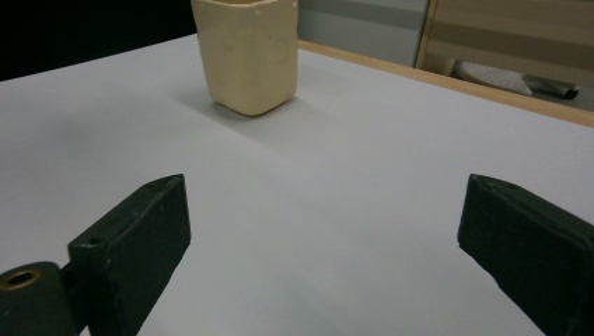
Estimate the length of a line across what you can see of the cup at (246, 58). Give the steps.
Real size ≈ 9.7 cm
Edges: (202, 58), (297, 58)
Apparent size = 297 − 202 = 95 px
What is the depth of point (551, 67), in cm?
113.5
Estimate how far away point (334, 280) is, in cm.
17.3
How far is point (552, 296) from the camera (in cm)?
6.3
